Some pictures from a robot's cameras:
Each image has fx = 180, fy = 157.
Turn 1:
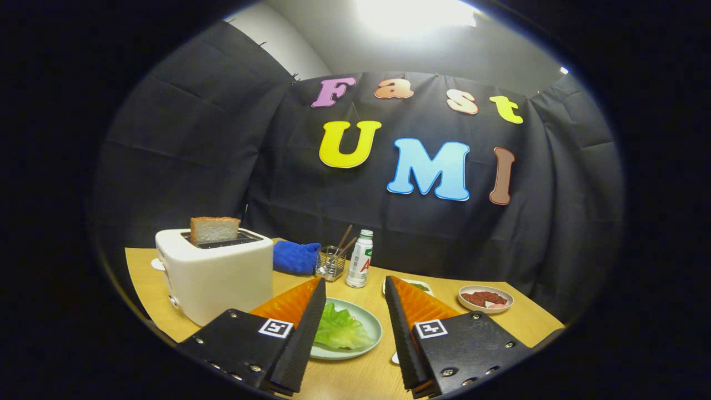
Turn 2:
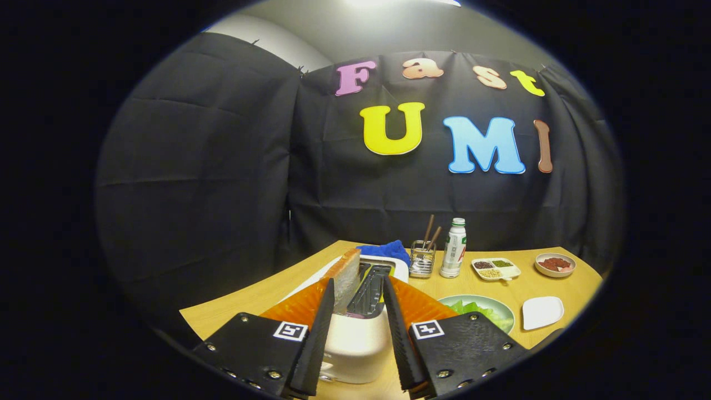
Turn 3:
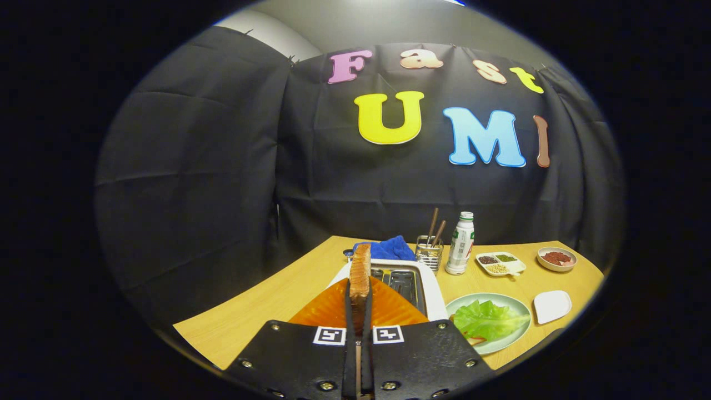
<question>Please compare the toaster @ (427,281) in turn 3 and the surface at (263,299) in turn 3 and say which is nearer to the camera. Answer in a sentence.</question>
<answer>Out of the toaster @ (427,281) in turn 3 and the surface at (263,299) in turn 3, closest to the camera is the toaster @ (427,281) in turn 3.</answer>
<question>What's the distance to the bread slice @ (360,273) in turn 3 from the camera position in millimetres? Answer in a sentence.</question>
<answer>Along the camera's viewing axis, the bread slice @ (360,273) in turn 3 is 134 mm out.</answer>
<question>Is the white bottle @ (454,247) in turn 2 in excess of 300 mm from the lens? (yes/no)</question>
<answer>yes</answer>
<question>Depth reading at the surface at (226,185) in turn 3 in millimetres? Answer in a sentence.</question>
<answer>The surface at (226,185) in turn 3 sits 642 mm from the camera.</answer>
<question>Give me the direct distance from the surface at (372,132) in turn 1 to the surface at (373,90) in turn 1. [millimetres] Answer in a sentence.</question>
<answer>The surface at (373,90) in turn 1 lies at a distance from the surface at (372,132) in turn 1 of about 377 mm.</answer>
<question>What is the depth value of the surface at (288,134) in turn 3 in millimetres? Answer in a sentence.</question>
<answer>Seen from the camera, the surface at (288,134) in turn 3 lies at a depth of 864 mm.</answer>
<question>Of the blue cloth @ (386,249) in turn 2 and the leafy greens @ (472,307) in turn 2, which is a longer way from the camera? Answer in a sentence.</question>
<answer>Of the blue cloth @ (386,249) in turn 2 and the leafy greens @ (472,307) in turn 2, the one with the larger depth is the blue cloth.</answer>
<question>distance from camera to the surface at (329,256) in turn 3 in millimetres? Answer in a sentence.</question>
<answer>Measured from the camera, the surface at (329,256) in turn 3 is 604 mm away.</answer>
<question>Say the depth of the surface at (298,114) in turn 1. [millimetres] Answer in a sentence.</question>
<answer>The camera is separated from the surface at (298,114) in turn 1 by 986 mm.</answer>
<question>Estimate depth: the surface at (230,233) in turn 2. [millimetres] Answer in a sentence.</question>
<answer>The surface at (230,233) in turn 2 has a depth from the camera of 701 mm.</answer>
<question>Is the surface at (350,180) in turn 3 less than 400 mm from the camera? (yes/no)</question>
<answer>no</answer>
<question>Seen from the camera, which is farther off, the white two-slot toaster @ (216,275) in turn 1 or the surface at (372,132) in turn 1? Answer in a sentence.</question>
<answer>When the white two-slot toaster @ (216,275) in turn 1 and the surface at (372,132) in turn 1 are compared by camera distance, the farther is the surface at (372,132) in turn 1.</answer>
